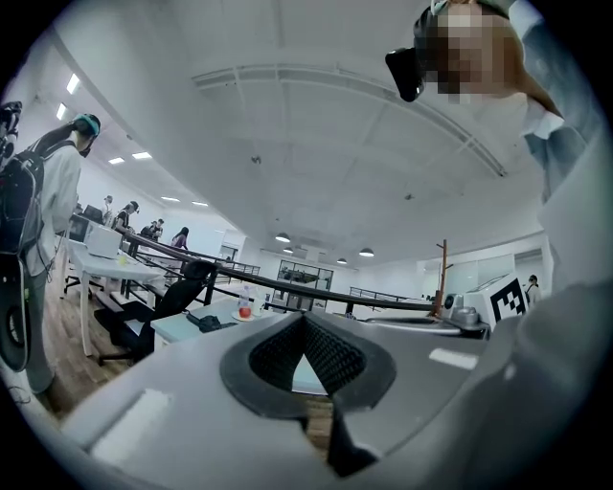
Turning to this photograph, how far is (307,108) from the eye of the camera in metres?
1.909

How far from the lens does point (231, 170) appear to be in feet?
10.285

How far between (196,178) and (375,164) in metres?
3.717

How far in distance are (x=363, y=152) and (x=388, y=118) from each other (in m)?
0.871

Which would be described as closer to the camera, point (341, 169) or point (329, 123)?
point (329, 123)

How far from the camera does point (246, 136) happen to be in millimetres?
2569

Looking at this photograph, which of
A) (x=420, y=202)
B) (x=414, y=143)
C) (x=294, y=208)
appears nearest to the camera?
(x=414, y=143)

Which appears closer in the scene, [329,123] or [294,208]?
[329,123]

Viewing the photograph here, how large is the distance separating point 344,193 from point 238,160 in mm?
3035

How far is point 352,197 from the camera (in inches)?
161.06

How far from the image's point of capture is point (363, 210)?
4526mm

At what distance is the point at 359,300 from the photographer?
1363 mm

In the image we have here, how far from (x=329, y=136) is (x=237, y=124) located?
189.0cm

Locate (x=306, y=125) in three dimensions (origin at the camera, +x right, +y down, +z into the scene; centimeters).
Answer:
(5.3, -216.7, 224.8)

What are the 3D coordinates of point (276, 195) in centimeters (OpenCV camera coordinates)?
(-96.4, -161.3, 481.0)

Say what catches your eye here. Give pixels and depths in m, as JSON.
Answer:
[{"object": "umbrella", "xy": [208, 324], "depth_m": 0.580}]

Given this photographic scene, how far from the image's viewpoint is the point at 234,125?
7.551 ft

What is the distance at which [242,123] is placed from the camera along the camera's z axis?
89.12 inches
